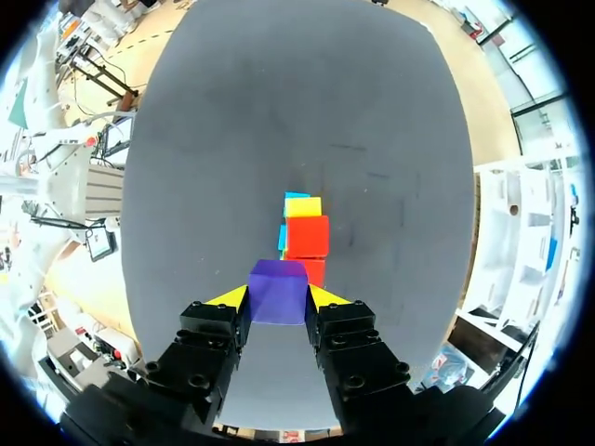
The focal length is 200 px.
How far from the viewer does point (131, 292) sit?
0.261 m

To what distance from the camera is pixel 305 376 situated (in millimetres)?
269

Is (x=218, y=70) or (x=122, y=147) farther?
(x=122, y=147)

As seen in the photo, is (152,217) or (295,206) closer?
(295,206)

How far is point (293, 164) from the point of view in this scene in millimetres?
256

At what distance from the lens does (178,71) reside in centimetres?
24.6

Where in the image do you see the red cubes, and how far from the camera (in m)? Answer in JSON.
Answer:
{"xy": [307, 237], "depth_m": 0.140}

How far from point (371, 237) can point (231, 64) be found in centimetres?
35.5

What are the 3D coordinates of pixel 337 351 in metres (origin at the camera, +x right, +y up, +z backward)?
(0.020, -0.050, -0.058)

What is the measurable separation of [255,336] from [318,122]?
1.102ft

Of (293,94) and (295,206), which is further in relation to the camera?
(293,94)

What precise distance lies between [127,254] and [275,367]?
1.066 feet

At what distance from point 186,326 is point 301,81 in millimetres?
322

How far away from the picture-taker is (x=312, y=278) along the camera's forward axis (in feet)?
0.461

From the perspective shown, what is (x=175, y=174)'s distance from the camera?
0.834ft

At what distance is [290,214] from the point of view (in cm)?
16.8

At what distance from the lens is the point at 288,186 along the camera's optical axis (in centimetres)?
25.7

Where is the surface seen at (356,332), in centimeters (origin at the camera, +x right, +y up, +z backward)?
(3.0, -4.9, -6.9)

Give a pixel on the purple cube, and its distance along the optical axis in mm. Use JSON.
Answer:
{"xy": [277, 287], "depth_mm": 94}
